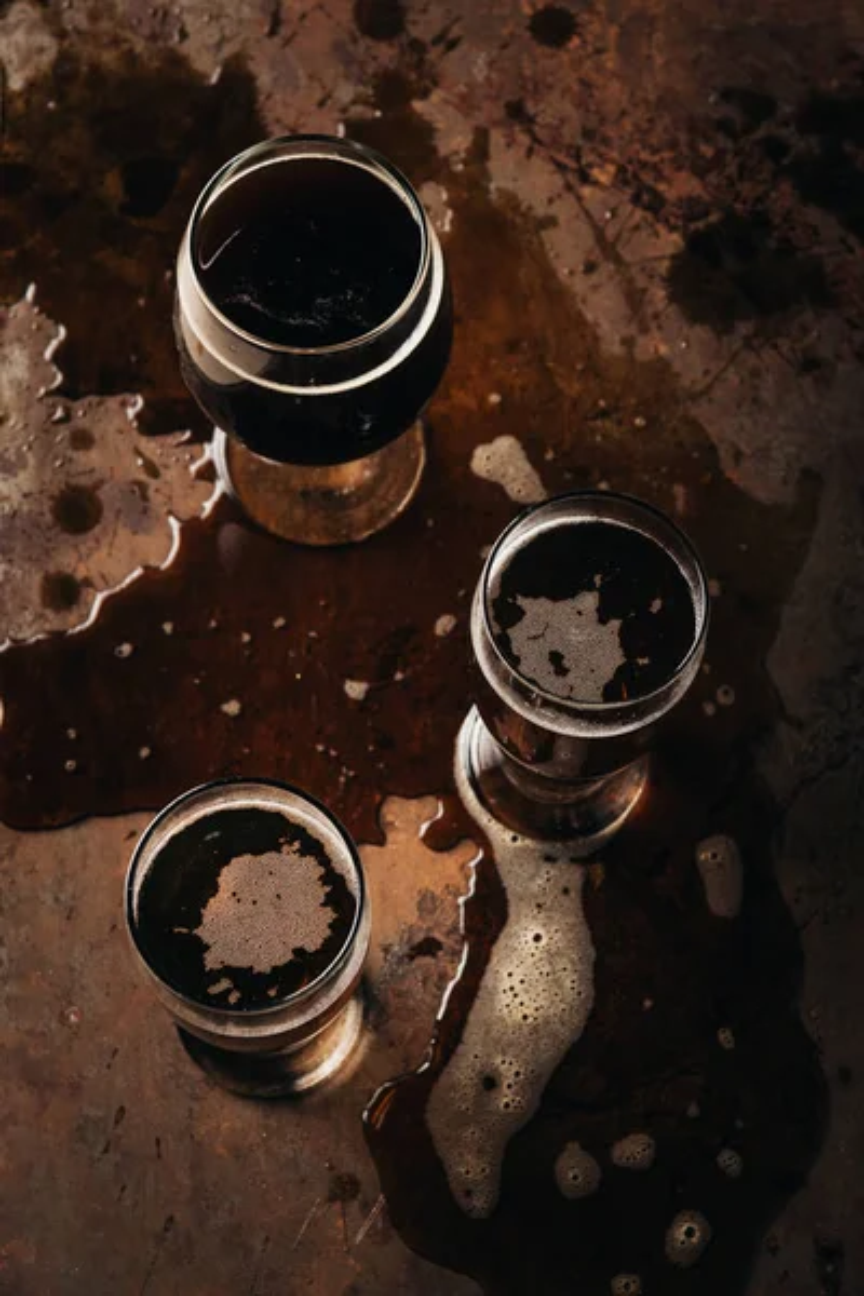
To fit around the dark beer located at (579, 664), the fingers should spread seven centimetres.
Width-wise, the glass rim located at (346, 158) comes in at seven centimetres.
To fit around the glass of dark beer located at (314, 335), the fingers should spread eight centimetres.
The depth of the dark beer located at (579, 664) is sixty-three centimetres.
